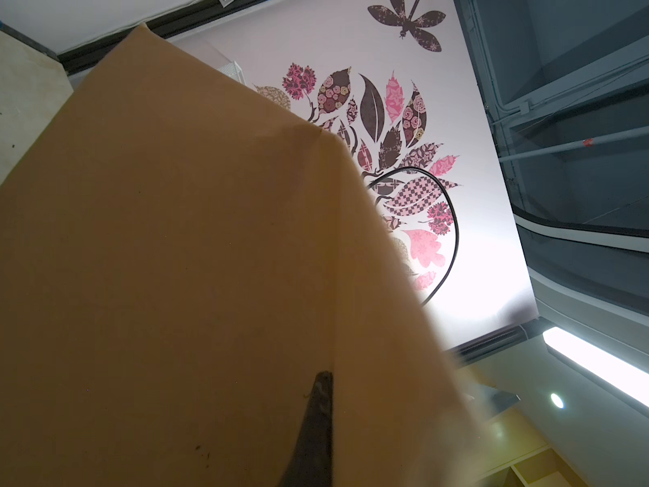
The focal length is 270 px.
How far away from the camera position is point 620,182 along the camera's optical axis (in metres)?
2.065

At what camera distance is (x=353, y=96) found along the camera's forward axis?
69.3cm

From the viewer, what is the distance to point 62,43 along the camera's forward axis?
59.8 centimetres

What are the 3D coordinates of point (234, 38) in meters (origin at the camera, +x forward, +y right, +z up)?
(0.664, -0.222, 0.477)

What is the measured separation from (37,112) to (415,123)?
2.605ft

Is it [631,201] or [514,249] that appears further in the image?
[631,201]

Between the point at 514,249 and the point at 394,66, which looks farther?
the point at 514,249

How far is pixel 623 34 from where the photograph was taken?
1.800 m

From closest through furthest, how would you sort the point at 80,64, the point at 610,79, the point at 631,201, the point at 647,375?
the point at 647,375
the point at 80,64
the point at 610,79
the point at 631,201

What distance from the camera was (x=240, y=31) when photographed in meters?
0.663

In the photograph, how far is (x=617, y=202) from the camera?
2.124m

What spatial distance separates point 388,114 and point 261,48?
0.356 m

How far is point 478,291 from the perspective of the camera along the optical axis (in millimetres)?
774

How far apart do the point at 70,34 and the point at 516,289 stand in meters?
1.245

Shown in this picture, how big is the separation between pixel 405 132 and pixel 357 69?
195 millimetres

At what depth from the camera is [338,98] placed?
692 mm

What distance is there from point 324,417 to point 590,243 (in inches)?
93.78

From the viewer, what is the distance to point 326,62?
68.0 cm

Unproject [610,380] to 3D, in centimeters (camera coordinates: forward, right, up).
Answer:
(55.2, 58.9, -26.4)

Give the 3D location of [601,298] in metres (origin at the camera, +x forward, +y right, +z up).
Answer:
(1.994, 2.074, -0.383)

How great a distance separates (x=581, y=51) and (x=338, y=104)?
2684 mm

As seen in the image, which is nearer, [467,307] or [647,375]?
[647,375]

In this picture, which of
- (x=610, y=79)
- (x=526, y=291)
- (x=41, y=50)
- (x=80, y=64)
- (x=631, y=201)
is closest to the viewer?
(x=41, y=50)
